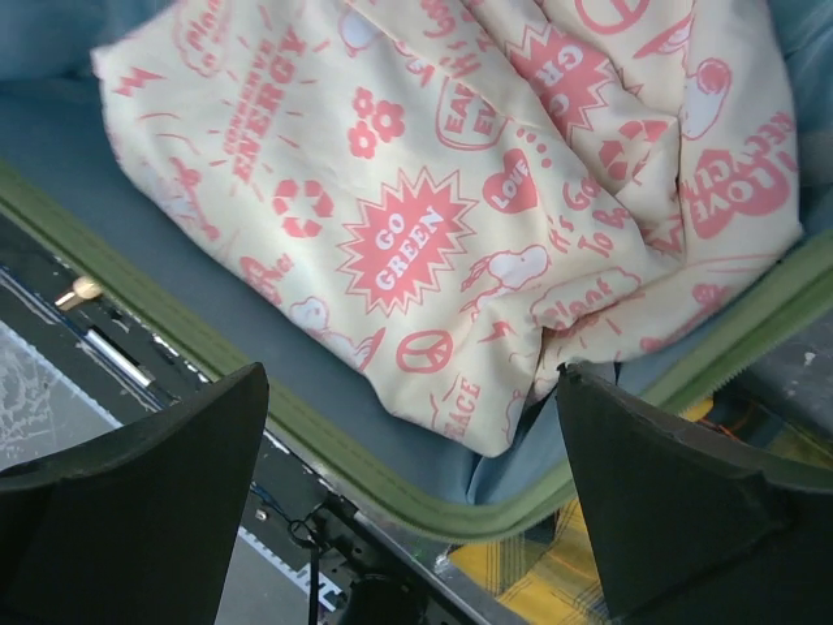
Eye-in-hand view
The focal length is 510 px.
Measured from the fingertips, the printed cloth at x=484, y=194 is 10.7cm away.
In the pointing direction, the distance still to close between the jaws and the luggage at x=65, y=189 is 14.8cm.
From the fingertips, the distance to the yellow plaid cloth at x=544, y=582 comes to 26.7cm.
